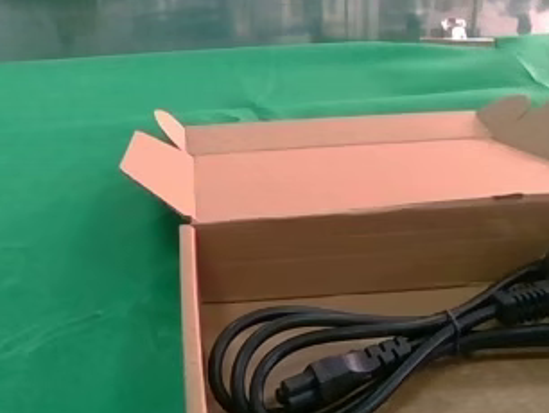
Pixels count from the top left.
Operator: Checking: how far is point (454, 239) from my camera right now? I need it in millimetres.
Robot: 391
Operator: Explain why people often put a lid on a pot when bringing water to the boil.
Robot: A lid keeps heat and steam in, so the water boils faster and uses less energy.
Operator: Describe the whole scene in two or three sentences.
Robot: A brown cardboard box lies open on a surface covered with green cloth, with its lid folded back. Inside it is a bundled black cable with a plug-like connector at one end. Behind the cloth is a greyish, shiny-looking background.
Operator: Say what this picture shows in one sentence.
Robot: An open cardboard box with a coiled black cable inside sits on a green cloth.
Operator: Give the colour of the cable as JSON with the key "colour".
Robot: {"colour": "black"}
